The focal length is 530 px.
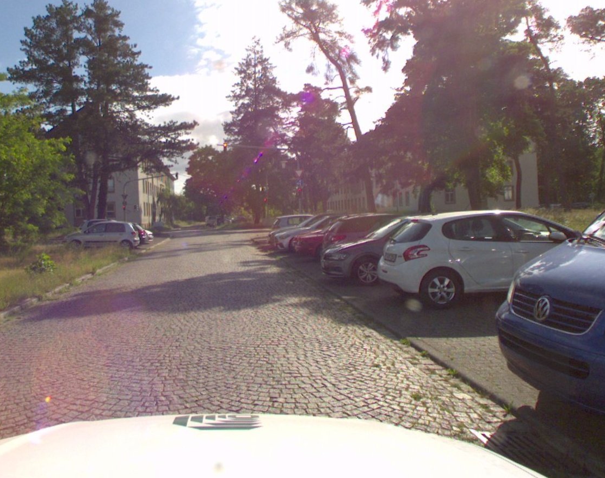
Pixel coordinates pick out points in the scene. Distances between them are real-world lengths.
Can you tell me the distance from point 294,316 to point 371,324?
3.64 feet

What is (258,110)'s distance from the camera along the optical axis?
64.9 meters

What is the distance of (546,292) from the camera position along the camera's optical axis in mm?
4127

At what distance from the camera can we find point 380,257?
10.1m

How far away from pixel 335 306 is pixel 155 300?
321 centimetres

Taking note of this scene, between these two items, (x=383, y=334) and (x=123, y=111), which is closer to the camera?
(x=383, y=334)

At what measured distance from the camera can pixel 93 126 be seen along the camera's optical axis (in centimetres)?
4084

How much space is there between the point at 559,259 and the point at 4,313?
27.0ft

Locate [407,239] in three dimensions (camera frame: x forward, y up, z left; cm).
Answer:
(914, 1, -162)

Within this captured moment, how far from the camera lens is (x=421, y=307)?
9.02 m

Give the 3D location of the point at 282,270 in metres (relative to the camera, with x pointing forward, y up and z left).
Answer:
(15.29, -0.88, 0.71)

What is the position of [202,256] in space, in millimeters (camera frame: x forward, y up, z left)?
(20275, -673, 4028)

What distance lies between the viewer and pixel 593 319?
3.68m

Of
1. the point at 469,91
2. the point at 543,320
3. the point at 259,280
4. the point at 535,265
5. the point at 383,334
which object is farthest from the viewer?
the point at 469,91

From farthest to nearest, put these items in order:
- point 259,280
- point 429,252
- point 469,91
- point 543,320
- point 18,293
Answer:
point 469,91 > point 259,280 > point 18,293 > point 429,252 > point 543,320

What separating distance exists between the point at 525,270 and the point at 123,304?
6839 mm

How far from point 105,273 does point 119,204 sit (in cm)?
5952

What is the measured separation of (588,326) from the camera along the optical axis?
3694mm

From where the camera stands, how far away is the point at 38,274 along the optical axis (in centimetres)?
1194

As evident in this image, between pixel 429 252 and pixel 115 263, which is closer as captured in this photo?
pixel 429 252

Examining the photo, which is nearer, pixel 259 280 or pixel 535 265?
pixel 535 265

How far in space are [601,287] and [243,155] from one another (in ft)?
211

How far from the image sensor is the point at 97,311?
8635 millimetres
